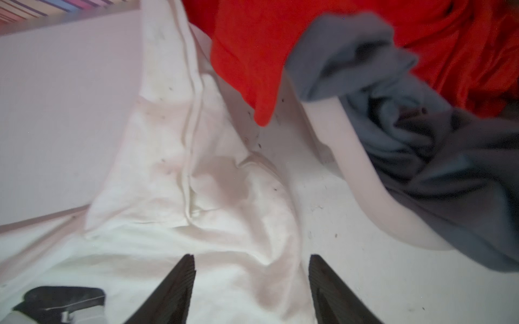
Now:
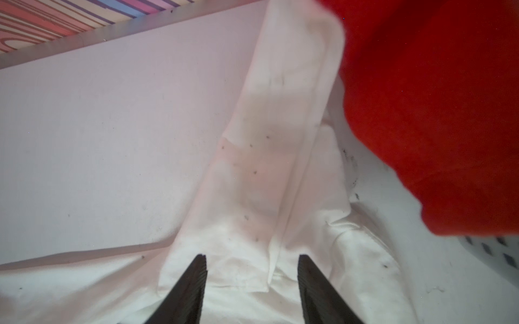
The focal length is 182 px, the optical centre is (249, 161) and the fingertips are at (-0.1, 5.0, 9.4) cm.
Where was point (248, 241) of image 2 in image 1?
[163, 176]
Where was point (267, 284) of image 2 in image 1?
[185, 216]
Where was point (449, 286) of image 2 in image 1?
[326, 204]
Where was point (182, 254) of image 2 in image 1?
[108, 197]
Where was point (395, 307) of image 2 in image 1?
[283, 218]
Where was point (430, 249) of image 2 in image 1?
[312, 179]
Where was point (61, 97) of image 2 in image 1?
out of view
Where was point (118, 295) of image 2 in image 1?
[44, 248]
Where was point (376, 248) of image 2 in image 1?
[269, 178]
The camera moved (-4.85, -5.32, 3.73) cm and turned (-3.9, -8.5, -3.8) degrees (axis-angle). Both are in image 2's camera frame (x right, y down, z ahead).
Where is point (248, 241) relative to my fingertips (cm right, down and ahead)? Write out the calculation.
In image 1: (163, 176)
Lens distortion: small
With the camera's turn undone = (163, 176) rotated by (3.9, 8.5, 3.8) degrees = (194, 159)
Disparity in y = 159 - 241 = -82 px
Pixels from centre = 159 - 161 = -2 px
Depth = (focal length × move down - pixels from centre × move ahead) / disparity = (182 × (-5.32) - (-2) × 3.73) / (-82) = (-968.24 - (-7.46)) / (-82) = -960.78 / (-82) = 11.7 cm
Right of the camera ≈ -0.1 cm
Down from the camera ≈ 4.8 cm
From the fingertips = (right, down, depth) - fingertips = (-0.1, 4.8, 11.7) - (-0.1, 5.0, 9.4) = (0.0, -0.2, 2.3) cm
Between the fingers? no
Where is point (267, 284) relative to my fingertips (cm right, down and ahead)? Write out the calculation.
In image 1: (185, 216)
Lens distortion: small
With the camera's turn undone = (185, 216) rotated by (3.9, 8.5, 3.8) degrees = (212, 198)
Disparity in y = 198 - 284 = -86 px
Pixels from centre = 198 - 161 = 37 px
Depth = (focal length × move down - pixels from centre × move ahead) / disparity = (182 × (-5.32) - 37 × 3.73) / (-86) = (-968.24 - 138.01) / (-86) = -1106.25 / (-86) = 12.9 cm
Right of the camera ≈ 1.3 cm
Down from the camera ≈ 8.2 cm
From the fingertips = (right, down, depth) - fingertips = (1.3, 8.2, 12.9) - (-0.1, 5.0, 9.4) = (1.4, 3.2, 3.5) cm
Between the fingers? no
